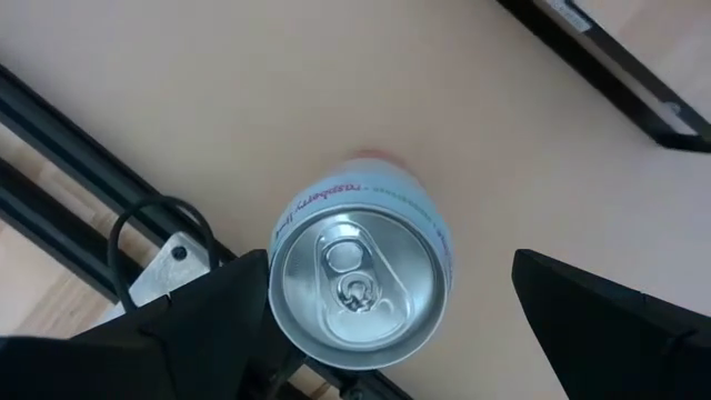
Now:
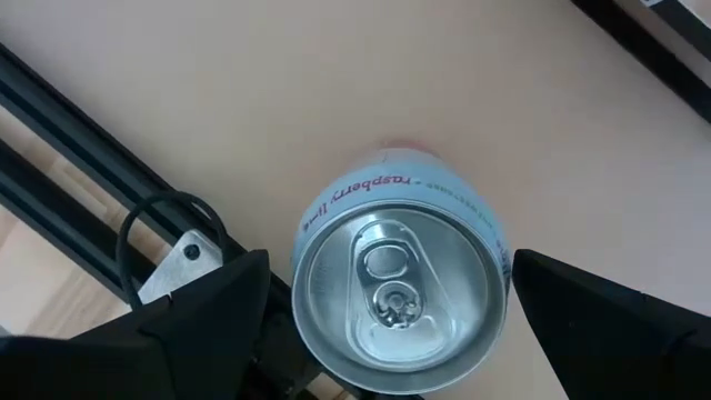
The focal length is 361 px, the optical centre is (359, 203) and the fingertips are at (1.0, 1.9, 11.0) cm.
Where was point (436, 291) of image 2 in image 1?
[390, 280]
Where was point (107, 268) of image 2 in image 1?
[96, 271]
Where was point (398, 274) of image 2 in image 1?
[354, 267]
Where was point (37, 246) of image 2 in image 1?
[26, 251]
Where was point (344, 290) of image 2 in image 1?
[313, 282]
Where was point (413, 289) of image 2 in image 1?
[371, 278]
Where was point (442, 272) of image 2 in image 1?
[395, 264]
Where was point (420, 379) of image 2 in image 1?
[382, 356]
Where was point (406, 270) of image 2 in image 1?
[361, 263]
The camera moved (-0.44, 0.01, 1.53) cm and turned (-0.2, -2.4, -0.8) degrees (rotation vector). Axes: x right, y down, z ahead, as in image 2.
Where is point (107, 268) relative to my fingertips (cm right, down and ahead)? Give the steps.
In image 1: (96, 271)
Lens distortion: small
With the camera's turn undone = (96, 271) rotated by (0.2, 2.4, 0.8) degrees = (118, 264)
Disparity in x = 118 - 107 = 11 px
Pixels from centre = 118 - 359 = -241 px
Depth = (focal length * move right - pixels from centre * move ahead) / disparity = (361 * (-0.44) - (-241) * 1.53) / 11 = (-158.84 - (-368.73)) / 11 = 209.89 / 11 = 19.1 cm
Right of the camera: about -13.5 cm
Down from the camera: about 3.5 cm
From the fingertips = (right, down, depth) - fingertips = (-13.5, 3.5, 19.1) - (1.0, 1.9, 11.0) = (-14.5, 1.6, 8.1) cm
Between the fingers? no
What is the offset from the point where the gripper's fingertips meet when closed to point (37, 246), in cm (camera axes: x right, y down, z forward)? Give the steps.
In image 1: (26, 251)
Lens distortion: small
With the camera's turn undone = (26, 251) rotated by (0.2, 2.4, 0.8) degrees = (52, 244)
Disparity in x = 52 - 37 = 15 px
Pixels from centre = 52 - 359 = -307 px
Depth = (focal length * move right - pixels from centre * move ahead) / disparity = (361 * (-0.44) - (-307) * 1.53) / 15 = (-158.84 - (-469.71)) / 15 = 310.87 / 15 = 20.7 cm
Right of the camera: about -18.7 cm
Down from the camera: about 2.5 cm
From the fingertips = (right, down, depth) - fingertips = (-18.7, 2.5, 20.7) - (1.0, 1.9, 11.0) = (-19.7, 0.6, 9.7) cm
Between the fingers? no
